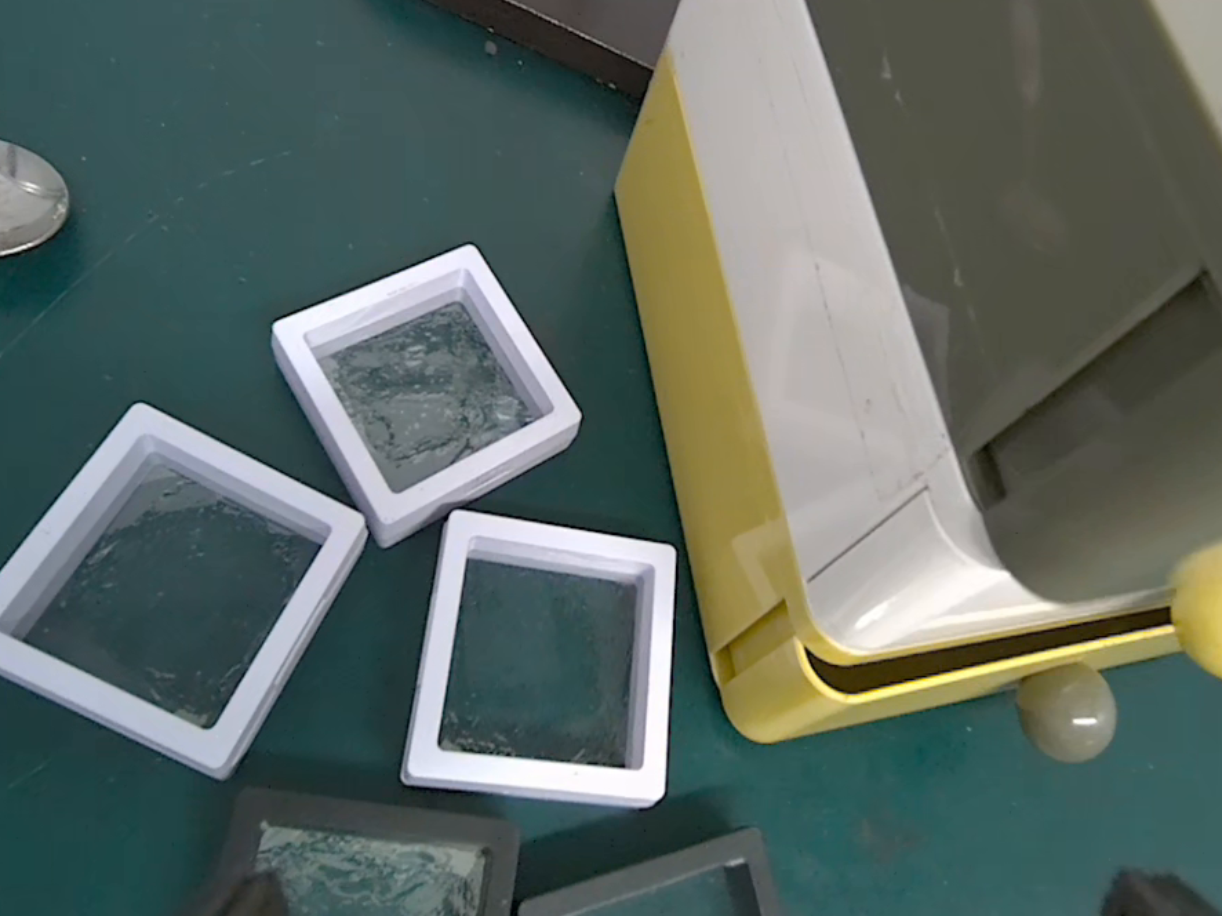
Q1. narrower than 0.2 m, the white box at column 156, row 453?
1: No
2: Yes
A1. 2

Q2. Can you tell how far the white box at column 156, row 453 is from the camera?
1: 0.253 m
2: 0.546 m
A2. 1

